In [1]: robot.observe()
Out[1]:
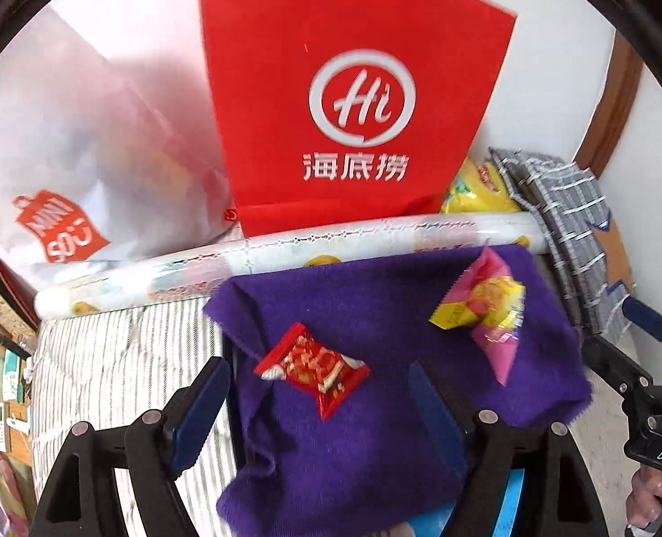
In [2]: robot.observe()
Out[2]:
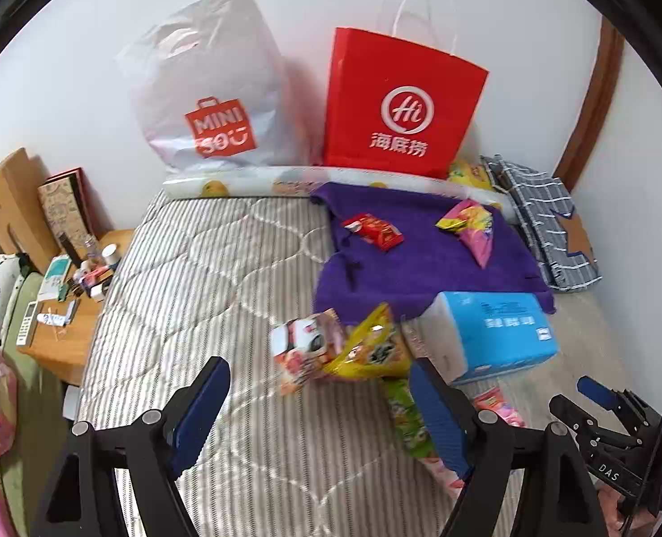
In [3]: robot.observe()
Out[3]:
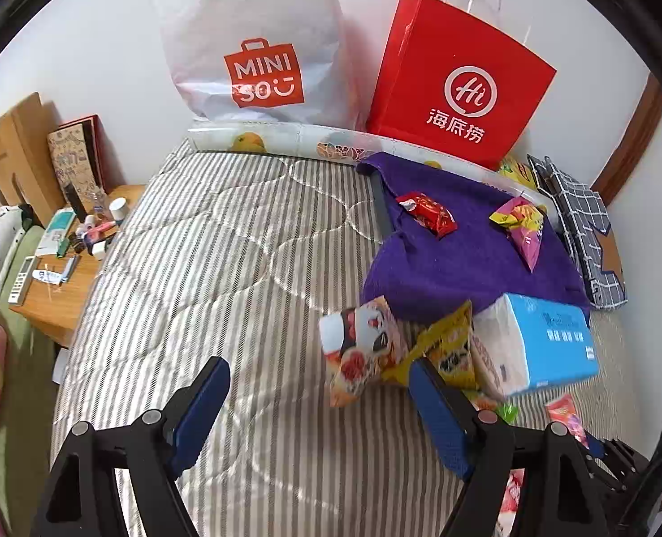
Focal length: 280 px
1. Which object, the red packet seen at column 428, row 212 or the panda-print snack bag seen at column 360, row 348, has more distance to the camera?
The red packet
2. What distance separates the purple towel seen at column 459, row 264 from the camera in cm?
28.9 cm
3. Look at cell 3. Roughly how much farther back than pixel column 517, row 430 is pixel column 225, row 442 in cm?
8.8 cm
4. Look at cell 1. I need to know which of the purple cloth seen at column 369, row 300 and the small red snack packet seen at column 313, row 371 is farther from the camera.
The purple cloth
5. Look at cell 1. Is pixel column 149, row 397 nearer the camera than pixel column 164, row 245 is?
Yes
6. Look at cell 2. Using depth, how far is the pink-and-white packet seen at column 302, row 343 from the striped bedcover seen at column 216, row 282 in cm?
15.4 cm
